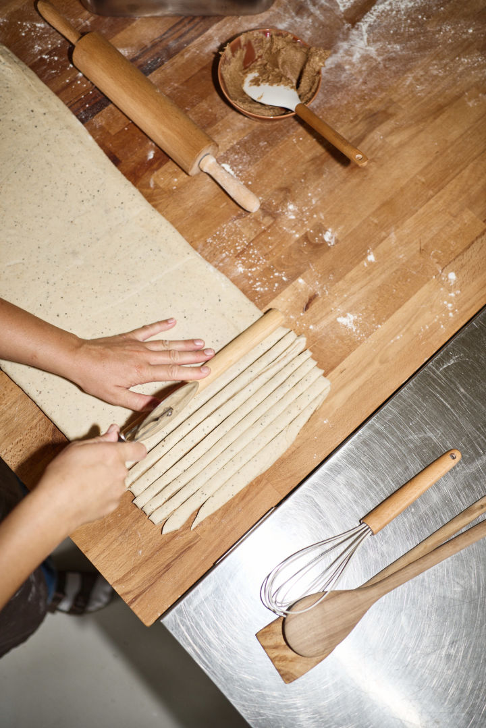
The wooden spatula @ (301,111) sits 70.1 cm from the camera.
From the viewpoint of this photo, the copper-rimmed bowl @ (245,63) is 74.8 cm away.
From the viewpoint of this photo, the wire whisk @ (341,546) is 64.0 cm away.
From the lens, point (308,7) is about 79.0 cm away.
